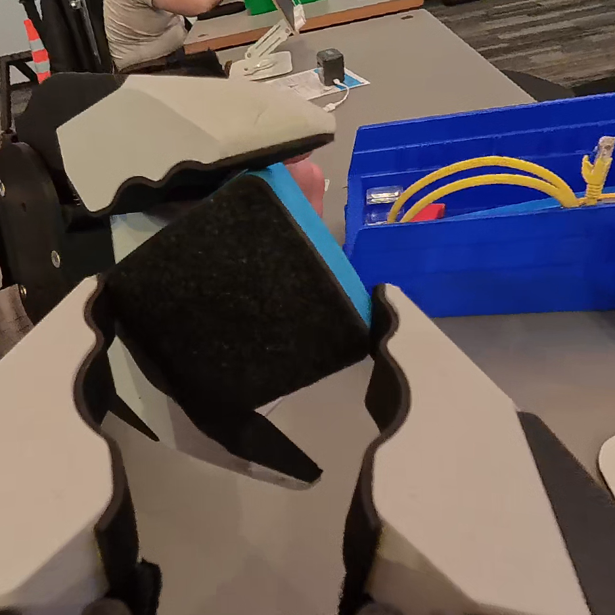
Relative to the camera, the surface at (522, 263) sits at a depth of 42.9 centimeters.
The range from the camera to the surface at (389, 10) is 172.0 centimeters.
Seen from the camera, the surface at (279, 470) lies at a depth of 13.6 centimeters.
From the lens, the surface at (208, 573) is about 30.7 centimeters away.
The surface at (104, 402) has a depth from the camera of 10.1 centimeters.
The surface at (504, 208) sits 54.0 centimeters from the camera.
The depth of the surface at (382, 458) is 8.1 centimeters.
